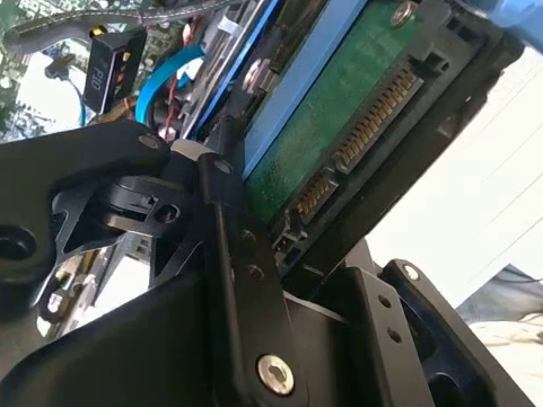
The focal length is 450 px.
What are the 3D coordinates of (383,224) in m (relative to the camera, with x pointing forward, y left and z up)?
(0.428, -0.104, -0.020)

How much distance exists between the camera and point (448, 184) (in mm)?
404

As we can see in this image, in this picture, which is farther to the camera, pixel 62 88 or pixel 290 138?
pixel 62 88

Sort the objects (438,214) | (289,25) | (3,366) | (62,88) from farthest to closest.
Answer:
(438,214) > (62,88) > (289,25) > (3,366)

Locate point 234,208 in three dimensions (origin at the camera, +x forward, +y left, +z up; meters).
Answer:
(0.100, 0.008, -0.001)

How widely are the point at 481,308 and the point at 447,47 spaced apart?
83.8 cm

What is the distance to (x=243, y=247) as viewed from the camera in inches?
3.51

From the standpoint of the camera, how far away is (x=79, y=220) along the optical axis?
98 mm

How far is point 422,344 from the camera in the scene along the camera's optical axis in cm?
11.1

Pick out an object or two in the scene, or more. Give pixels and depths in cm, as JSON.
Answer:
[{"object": "black plug", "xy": [116, 59], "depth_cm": 11.5}]

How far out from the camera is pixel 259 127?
0.14 metres

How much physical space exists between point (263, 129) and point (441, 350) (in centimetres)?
7.5

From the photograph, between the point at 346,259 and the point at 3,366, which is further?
the point at 346,259

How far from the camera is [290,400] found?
0.07m

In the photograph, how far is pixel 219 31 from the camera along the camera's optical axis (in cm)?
23.0

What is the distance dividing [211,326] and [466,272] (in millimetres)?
445

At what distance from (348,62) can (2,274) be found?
0.287ft

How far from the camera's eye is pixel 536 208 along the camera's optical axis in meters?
0.42
